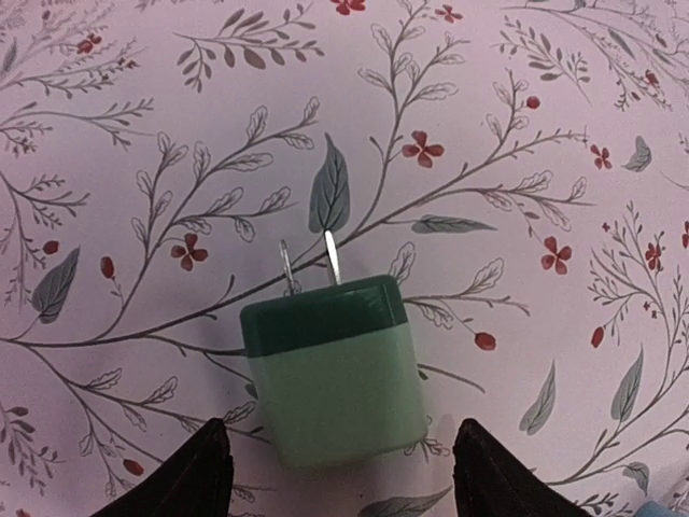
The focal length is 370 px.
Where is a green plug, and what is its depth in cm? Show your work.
Pixel: (328, 372)
Endpoints: (257, 393), (414, 354)
Size in pixels = √((414 − 257)² + (393 − 354)²) = 162 px
Actual size ≈ 3.9 cm
Distance from the camera = focal length × actual size / size in pixels = 370 × 3.9 / 162 = 8.9 cm
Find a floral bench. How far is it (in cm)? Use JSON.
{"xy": [517, 129], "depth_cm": 12.7}
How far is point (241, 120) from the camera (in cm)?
12.3
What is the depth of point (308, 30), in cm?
13.2
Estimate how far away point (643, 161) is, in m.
0.128
